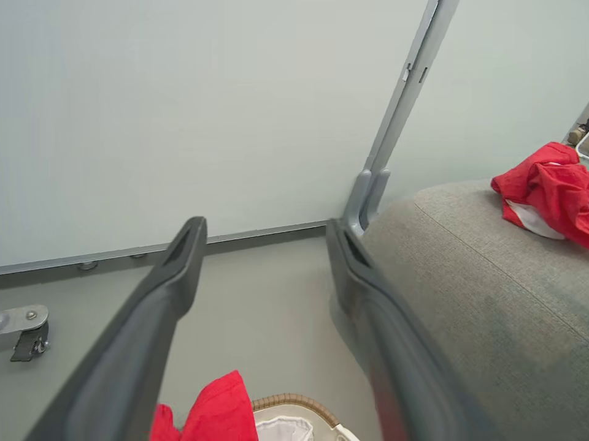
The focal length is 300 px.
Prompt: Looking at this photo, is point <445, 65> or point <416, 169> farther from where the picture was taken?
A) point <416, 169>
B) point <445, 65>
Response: A) point <416, 169>

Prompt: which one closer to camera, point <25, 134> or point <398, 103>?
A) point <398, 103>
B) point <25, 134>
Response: B) point <25, 134>

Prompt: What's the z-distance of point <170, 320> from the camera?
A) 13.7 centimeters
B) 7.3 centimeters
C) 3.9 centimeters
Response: B) 7.3 centimeters

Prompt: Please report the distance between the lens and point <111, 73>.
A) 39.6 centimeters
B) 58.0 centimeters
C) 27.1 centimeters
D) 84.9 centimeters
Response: A) 39.6 centimeters

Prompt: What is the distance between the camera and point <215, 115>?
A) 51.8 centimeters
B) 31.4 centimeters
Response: A) 51.8 centimeters

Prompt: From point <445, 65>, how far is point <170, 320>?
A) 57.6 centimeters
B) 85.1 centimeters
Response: B) 85.1 centimeters

